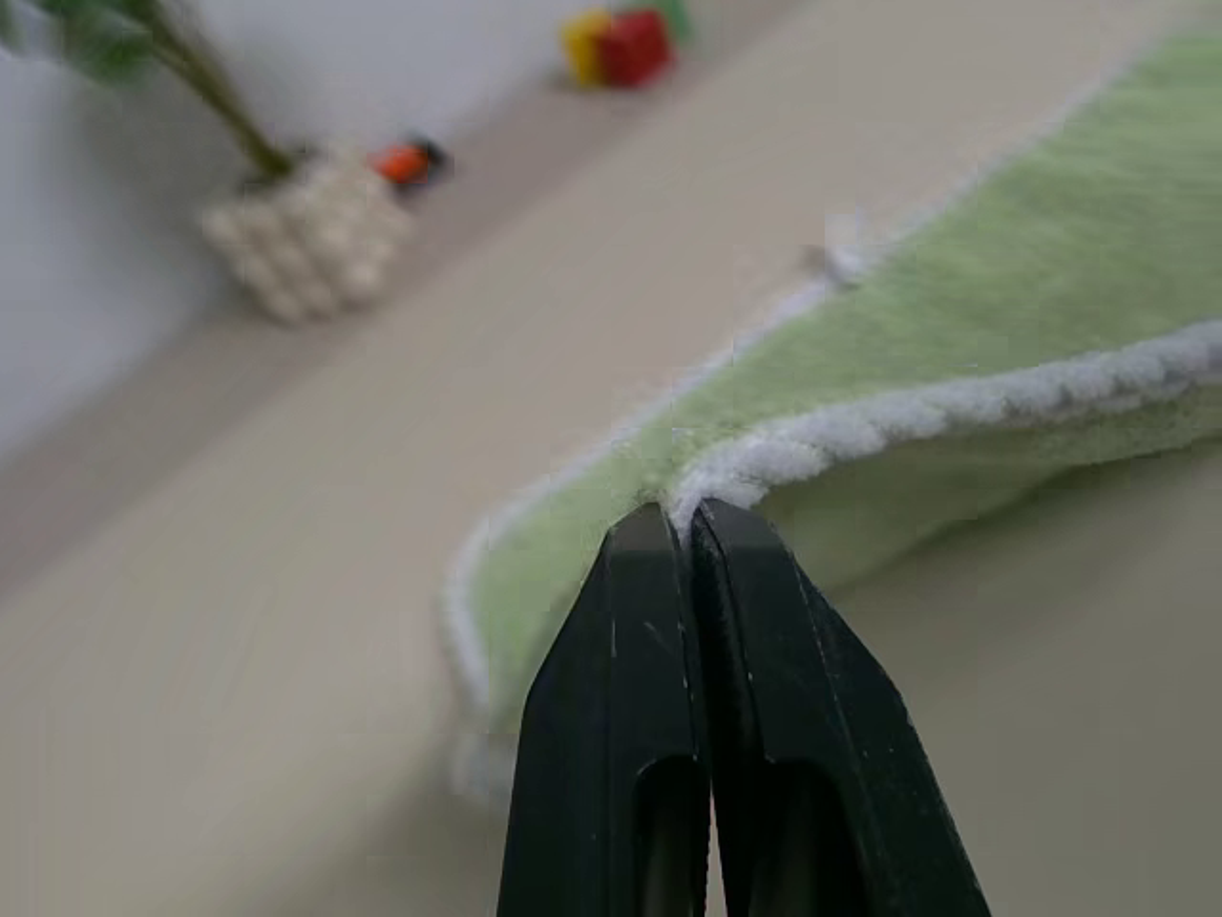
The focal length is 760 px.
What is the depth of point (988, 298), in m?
0.252
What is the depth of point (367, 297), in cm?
44.4
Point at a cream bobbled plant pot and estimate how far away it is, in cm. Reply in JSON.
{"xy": [312, 239], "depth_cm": 42.0}
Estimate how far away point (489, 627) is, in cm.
23.4
